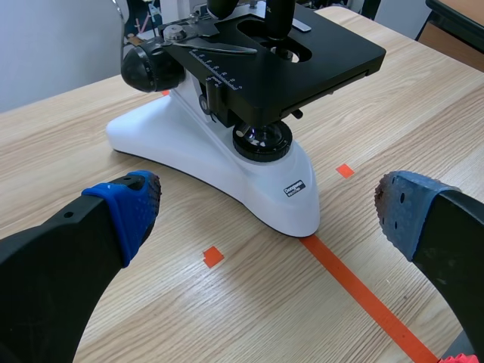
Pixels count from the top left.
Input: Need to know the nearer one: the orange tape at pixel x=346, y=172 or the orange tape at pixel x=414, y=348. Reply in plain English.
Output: The orange tape at pixel x=414, y=348 is the nearer one.
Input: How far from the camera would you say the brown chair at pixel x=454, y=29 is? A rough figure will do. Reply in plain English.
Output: I'd estimate 75cm.
